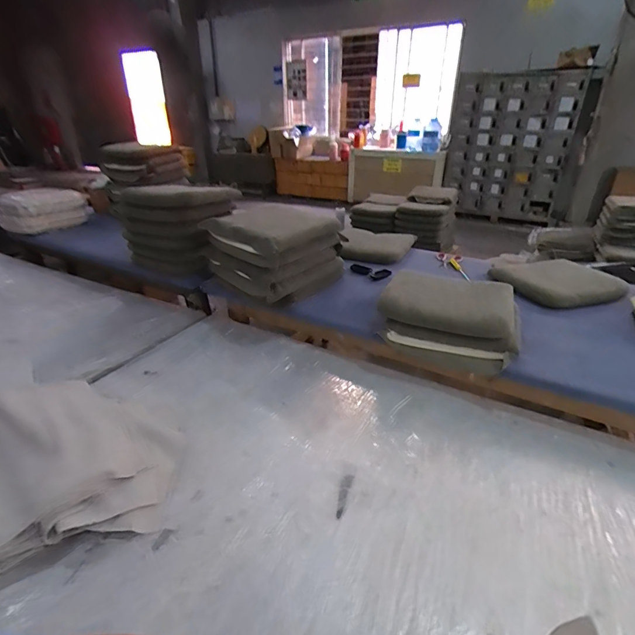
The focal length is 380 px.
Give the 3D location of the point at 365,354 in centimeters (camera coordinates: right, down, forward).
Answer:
(18.9, 14.5, 149.6)

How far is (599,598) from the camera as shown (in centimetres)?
75.3

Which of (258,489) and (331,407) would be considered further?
(331,407)

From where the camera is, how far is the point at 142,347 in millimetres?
1562

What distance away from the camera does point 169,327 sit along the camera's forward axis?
5.630 ft

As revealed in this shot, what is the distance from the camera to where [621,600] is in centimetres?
75.0

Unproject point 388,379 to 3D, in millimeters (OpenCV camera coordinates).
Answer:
(258, 224, 1392)

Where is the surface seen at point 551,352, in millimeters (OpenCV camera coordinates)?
(786, 117, 1284)

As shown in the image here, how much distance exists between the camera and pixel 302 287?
5.108ft

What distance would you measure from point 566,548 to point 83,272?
8.588 ft

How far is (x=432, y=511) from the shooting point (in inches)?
36.32

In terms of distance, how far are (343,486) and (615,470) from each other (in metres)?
0.720

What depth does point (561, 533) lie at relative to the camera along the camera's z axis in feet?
2.859

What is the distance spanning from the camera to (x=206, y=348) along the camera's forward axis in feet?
5.089

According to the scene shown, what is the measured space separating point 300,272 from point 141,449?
855 mm

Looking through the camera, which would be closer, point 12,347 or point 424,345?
point 424,345

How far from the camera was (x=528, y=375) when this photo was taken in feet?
3.771

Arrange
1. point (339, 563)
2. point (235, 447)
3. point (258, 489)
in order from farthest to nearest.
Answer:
point (235, 447), point (258, 489), point (339, 563)

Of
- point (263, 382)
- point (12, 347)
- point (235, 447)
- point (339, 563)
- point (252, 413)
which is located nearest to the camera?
point (339, 563)

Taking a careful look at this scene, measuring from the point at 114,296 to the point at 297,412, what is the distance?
4.493 ft

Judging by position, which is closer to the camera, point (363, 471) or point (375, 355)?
point (363, 471)

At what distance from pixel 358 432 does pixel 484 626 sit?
1.703ft

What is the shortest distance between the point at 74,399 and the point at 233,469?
55.1cm
